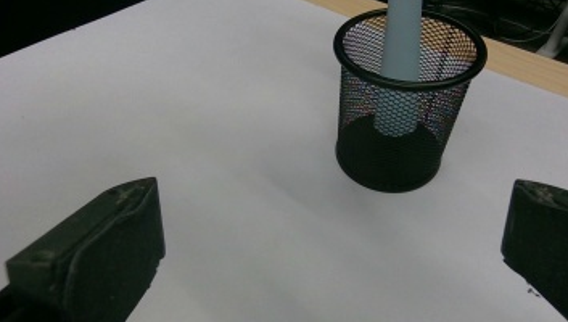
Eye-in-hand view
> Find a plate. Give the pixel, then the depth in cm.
I don't see any plate in this image.
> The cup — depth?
21.1 centimetres
